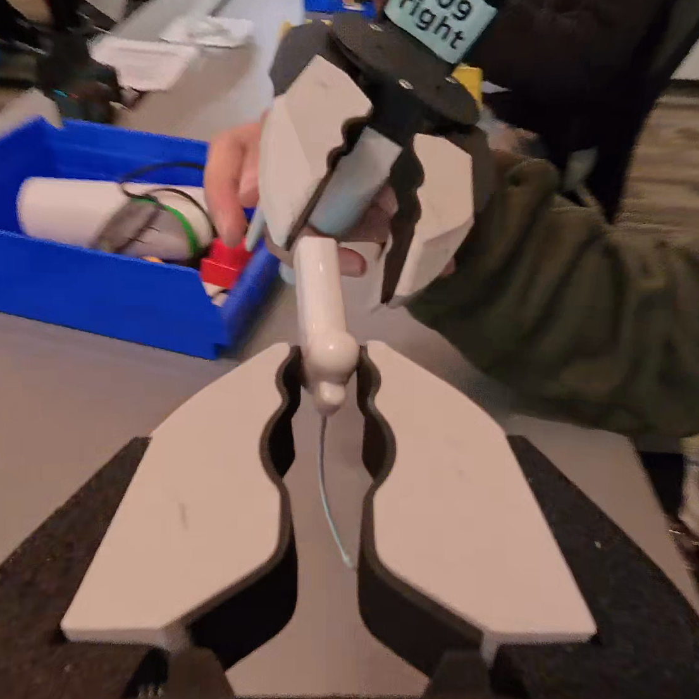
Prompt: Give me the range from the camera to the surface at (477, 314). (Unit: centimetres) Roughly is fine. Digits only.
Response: 37

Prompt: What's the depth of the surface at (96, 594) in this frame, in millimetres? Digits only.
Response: 63

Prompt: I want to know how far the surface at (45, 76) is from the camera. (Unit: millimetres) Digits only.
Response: 692

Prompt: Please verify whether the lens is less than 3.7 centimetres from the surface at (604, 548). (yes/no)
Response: no

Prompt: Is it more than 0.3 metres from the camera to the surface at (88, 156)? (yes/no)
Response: yes

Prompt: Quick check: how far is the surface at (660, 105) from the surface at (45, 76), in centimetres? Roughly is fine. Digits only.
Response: 379

